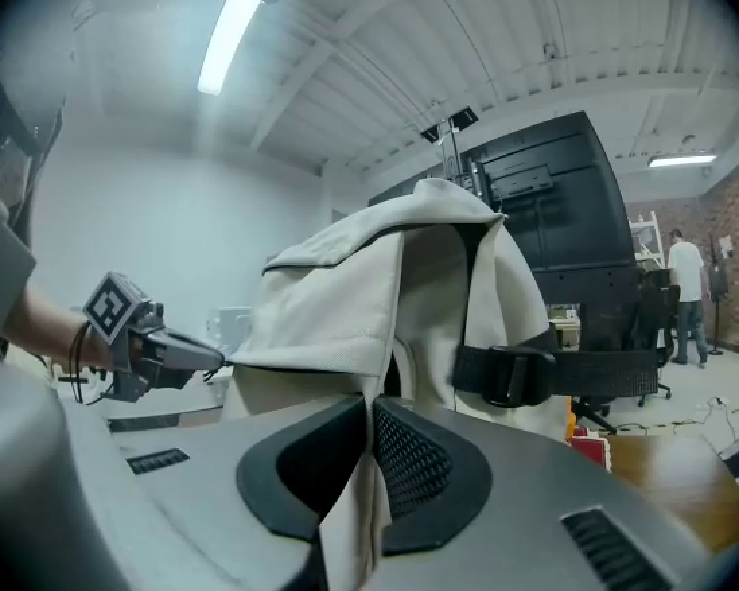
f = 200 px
**Question:** How far is the spot at (496, 191) from where the picture was taken?
(1) 0.890 m
(2) 0.594 m
(3) 2.000 m
(4) 1.334 m
**Answer:** 2

**Question:** The spot at (333, 147) farther than the spot at (413, 361) by?
(1) 1.268 m
(2) 2.112 m
**Answer:** 2

**Question:** Taking depth into account, what's the distance between the spot at (342, 160) and the black webbing strap located at (522, 374)?
(1) 3.136 m
(2) 2.180 m
**Answer:** 1

**Question:** What's the distance from my viewpoint to the black webbing strap located at (522, 374)?
(1) 0.089 m
(2) 0.196 m
**Answer:** 1

**Question:** Need depth of the spot at (342, 160) from the camera.
(1) 5.180 m
(2) 2.518 m
**Answer:** 2

